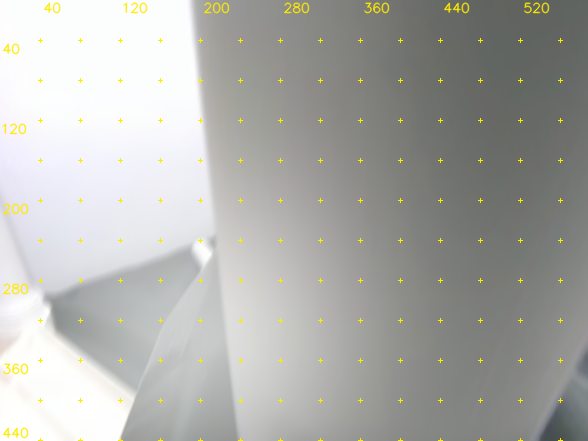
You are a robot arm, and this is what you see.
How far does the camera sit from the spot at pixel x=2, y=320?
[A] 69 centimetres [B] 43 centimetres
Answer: B
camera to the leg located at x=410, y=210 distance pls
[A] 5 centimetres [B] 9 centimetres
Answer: A
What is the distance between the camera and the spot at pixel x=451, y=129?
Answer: 4 centimetres
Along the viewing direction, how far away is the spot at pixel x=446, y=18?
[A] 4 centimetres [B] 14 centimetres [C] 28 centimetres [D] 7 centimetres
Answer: A
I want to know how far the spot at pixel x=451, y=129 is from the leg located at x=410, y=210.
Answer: 1 centimetre
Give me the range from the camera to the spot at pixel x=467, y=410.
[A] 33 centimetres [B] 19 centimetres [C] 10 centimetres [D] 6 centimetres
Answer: D
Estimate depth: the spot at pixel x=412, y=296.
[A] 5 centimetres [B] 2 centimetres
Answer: A
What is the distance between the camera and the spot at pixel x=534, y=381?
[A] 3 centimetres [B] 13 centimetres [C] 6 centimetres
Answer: C
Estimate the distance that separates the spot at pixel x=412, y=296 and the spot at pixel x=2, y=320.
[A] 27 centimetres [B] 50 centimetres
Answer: B
